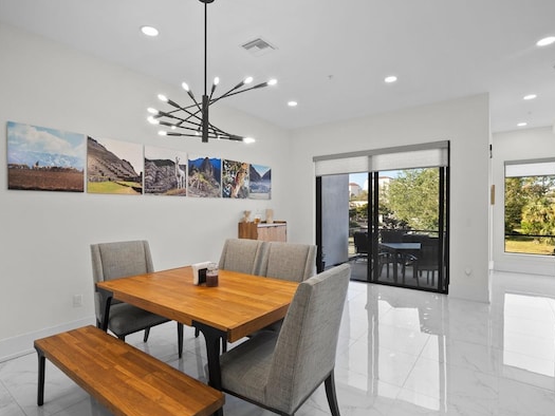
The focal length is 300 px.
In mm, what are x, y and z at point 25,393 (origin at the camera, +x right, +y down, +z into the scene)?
(-1809, 1334, 2161)

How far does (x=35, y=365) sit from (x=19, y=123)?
2131 mm

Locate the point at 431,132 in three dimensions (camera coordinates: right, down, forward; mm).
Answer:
(2365, -1159, 4530)

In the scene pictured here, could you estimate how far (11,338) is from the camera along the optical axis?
2676 millimetres

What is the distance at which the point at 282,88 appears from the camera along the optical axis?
13.1 ft

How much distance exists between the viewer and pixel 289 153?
6093mm

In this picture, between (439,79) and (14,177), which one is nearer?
(14,177)

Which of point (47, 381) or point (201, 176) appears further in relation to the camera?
point (201, 176)

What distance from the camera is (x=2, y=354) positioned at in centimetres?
262

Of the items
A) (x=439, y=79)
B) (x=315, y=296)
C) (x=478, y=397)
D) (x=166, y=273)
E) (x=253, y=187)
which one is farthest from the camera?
(x=253, y=187)

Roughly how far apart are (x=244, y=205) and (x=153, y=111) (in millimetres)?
2702

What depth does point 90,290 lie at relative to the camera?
318 cm

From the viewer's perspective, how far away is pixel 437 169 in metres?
4.62

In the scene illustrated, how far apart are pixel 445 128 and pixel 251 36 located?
127 inches

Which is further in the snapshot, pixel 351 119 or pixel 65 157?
pixel 351 119

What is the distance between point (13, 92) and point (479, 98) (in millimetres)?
5410

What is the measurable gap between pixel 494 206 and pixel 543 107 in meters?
2.30

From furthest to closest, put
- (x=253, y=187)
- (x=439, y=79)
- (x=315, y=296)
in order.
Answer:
(x=253, y=187) > (x=439, y=79) > (x=315, y=296)

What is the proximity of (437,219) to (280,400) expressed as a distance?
13.8 ft

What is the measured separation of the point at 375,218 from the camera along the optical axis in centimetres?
514

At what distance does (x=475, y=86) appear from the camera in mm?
3851

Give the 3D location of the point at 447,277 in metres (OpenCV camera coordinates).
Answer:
(2.57, 1.04, 4.47)

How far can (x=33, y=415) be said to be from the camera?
1.93 metres
